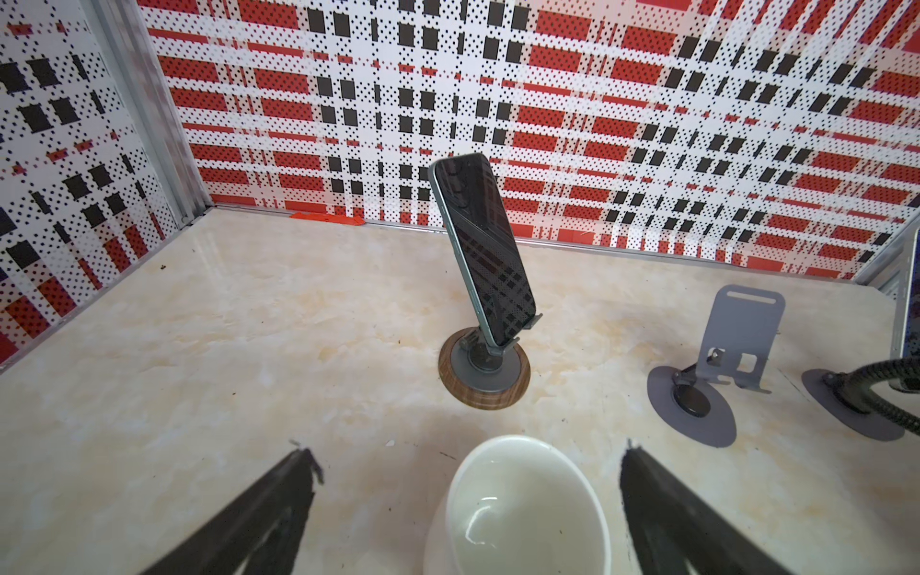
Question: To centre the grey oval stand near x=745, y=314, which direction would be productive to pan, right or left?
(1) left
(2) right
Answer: (2)

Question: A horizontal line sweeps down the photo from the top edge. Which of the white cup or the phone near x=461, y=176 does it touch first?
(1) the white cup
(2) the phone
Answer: (2)

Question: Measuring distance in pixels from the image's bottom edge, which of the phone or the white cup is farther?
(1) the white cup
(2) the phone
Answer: (2)

